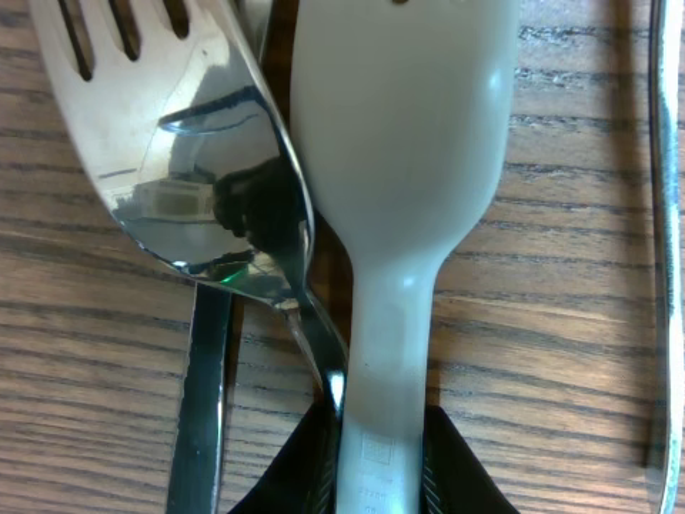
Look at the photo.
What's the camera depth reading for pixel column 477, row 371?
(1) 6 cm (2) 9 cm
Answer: 2
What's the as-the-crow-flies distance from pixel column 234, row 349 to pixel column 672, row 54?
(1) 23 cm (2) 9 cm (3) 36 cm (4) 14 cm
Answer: 2
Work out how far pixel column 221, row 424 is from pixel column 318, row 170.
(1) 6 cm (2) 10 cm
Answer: 1
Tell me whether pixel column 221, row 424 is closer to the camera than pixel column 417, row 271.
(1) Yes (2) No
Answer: 2
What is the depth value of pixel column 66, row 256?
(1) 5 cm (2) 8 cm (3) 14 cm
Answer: 2
